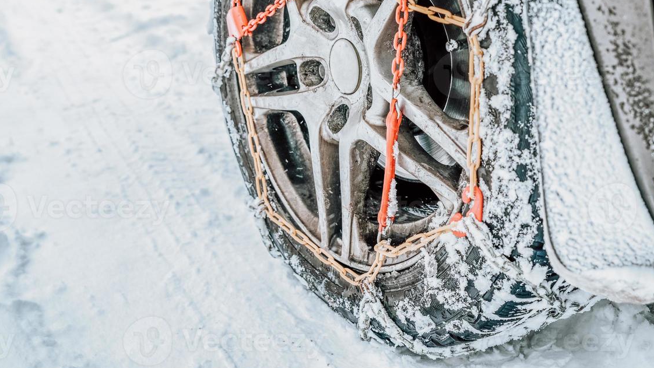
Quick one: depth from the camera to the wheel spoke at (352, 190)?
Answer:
87.1 cm
